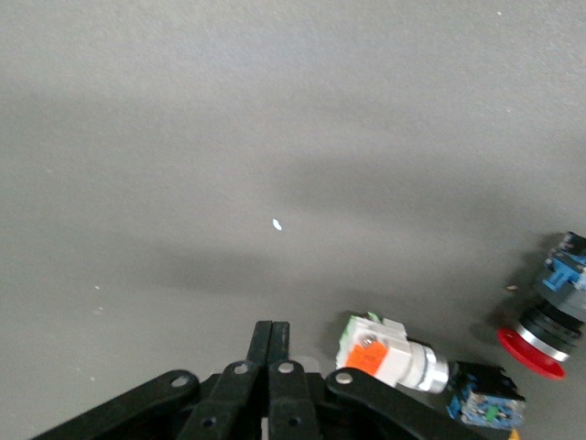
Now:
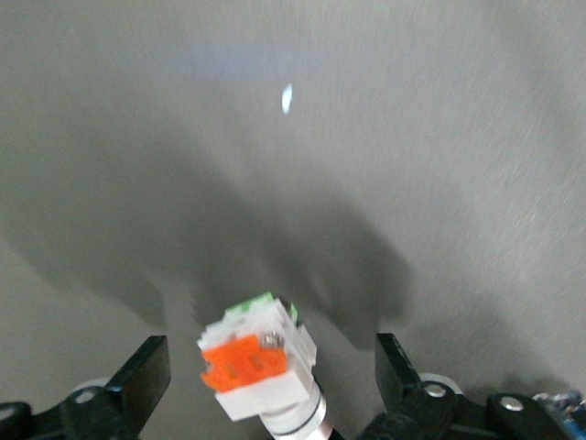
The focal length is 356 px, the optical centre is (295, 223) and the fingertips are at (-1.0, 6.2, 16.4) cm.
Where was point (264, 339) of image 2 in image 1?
[363, 342]
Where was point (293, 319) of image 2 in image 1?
[375, 320]
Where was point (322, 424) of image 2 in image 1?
[437, 363]
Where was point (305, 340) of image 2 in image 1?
[390, 326]
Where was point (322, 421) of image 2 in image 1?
[436, 361]
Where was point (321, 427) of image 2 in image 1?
[437, 366]
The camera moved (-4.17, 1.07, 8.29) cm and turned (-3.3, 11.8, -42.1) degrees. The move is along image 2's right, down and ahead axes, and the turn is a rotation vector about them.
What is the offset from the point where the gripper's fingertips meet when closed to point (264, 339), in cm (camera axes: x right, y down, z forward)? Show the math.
In image 1: (363, 342)
Lens distortion: small
Without the rotation = (363, 342) rotated by (3.3, -11.8, 42.1) degrees = (206, 311)
Shift in x = 206 − 264 = -58 px
Pixels from centre = 206 − 295 = -89 px
Depth = (focal length × move right − pixels from centre × move ahead) / shift = (356 × (-4.17) − (-89) × 8.29) / (-58) = (-1484.52 − (-737.81)) / (-58) = -746.71 / (-58) = 12.9 cm
Right of the camera = (x − centre x) × depth / focal length = (264 − 295) × 12.9 / 356 = -1.1 cm
Down from the camera = (y − centre y) × depth / focal length = (339 − 223) × 12.9 / 356 = 4.2 cm
From the fingertips = (right, down, depth) − fingertips = (-1.1, 4.2, 12.9) − (-1.0, 6.2, 16.4) = (-0.1, -2.0, -3.5) cm
If I closed now, would that point be between the fingertips? no
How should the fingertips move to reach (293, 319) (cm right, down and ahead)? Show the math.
In image 1: (375, 320)
Lens distortion: small
Without the rotation = (375, 320) rotated by (3.3, -11.8, 42.1) degrees = (230, 302)
Shift in x = 230 − 293 = -63 px
Pixels from centre = 230 − 295 = -65 px
Depth = (focal length × move right − pixels from centre × move ahead) / shift = (356 × (-4.17) − (-65) × 8.29) / (-63) = (-1484.52 − (-538.85)) / (-63) = -945.67 / (-63) = 15.0 cm
Right of the camera = (x − centre x) × depth / focal length = (293 − 295) × 15.0 / 356 = -0.1 cm
Down from the camera = (y − centre y) × depth / focal length = (319 − 223) × 15.0 / 356 = 4.0 cm
From the fingertips = (right, down, depth) − fingertips = (-0.1, 4.0, 15.0) − (-1.0, 6.2, 16.4) = (0.9, -2.2, -1.4) cm
If I closed now, would that point be between the fingertips? no
